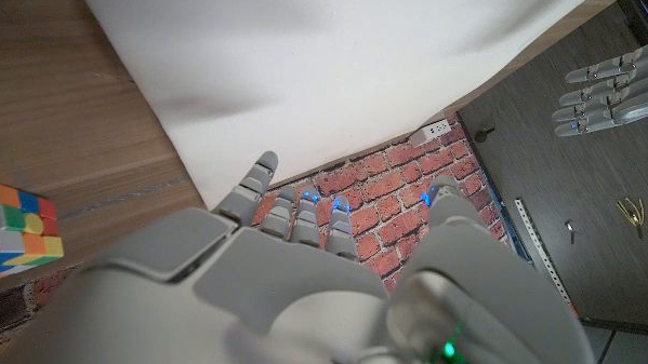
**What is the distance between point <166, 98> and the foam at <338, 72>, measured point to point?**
~15.8 centimeters

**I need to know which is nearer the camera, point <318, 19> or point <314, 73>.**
point <318, 19>

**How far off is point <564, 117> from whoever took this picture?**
~32.2 centimeters

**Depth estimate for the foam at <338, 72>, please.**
~25.5 centimeters

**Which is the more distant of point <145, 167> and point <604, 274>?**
point <604, 274>

